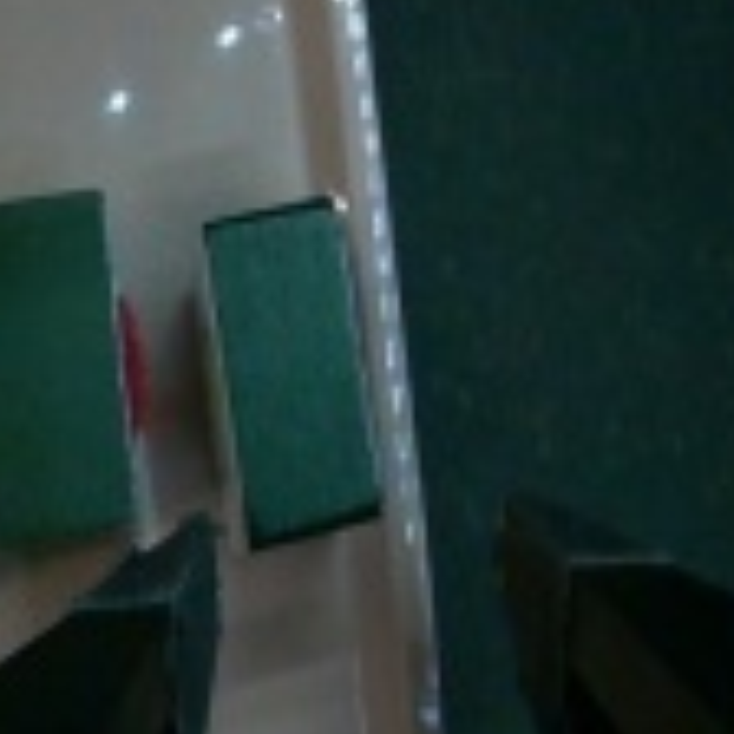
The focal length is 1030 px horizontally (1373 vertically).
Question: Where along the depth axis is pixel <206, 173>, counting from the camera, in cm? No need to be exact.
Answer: 19 cm

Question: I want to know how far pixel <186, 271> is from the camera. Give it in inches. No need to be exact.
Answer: 7 in

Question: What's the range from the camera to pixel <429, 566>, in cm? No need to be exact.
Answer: 18 cm

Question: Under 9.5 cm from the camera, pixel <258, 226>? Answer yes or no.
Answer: no

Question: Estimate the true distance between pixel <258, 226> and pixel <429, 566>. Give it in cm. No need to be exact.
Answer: 6 cm

